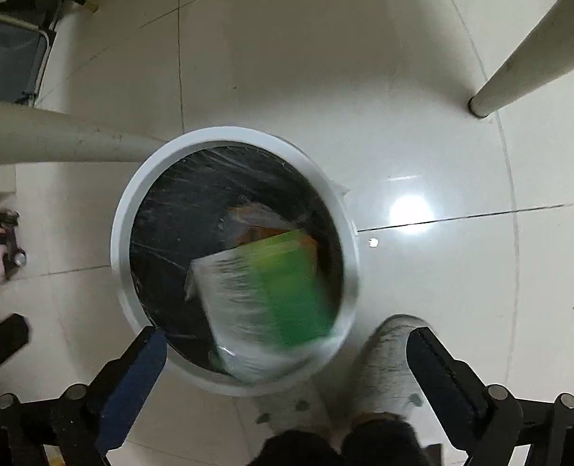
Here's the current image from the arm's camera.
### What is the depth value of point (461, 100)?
38.0 centimeters

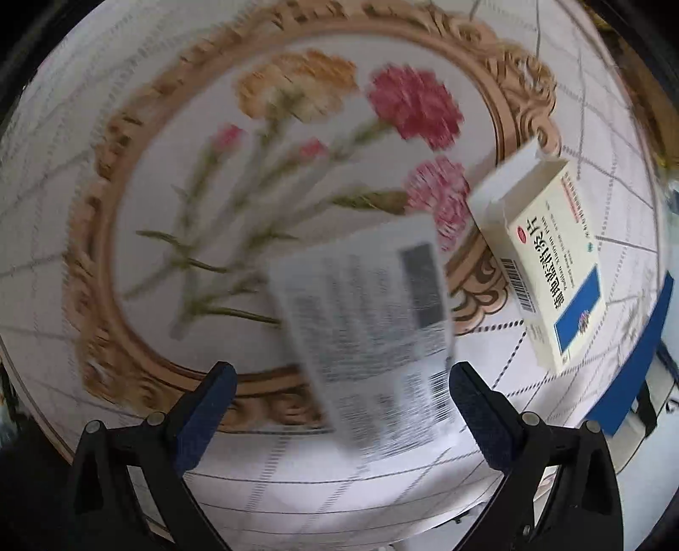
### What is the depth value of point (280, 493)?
16.3 centimeters

